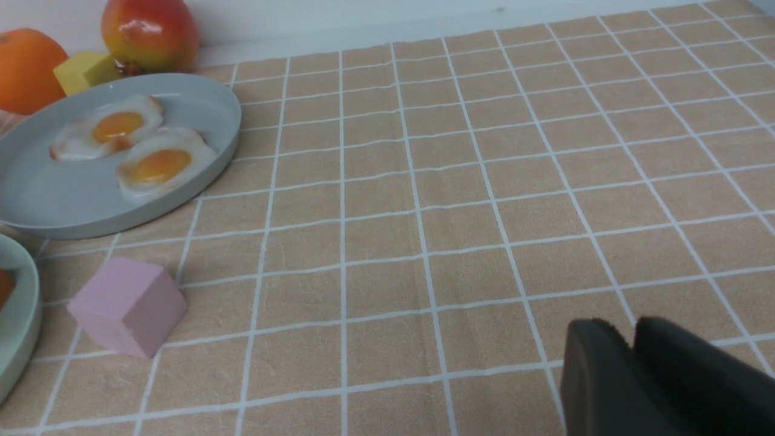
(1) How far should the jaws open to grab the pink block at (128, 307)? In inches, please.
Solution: 1.9 in
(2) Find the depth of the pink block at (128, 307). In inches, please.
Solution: 10.3 in
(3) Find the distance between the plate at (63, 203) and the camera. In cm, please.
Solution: 37.4 cm
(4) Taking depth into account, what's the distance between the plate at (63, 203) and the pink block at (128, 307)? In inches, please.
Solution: 6.3 in
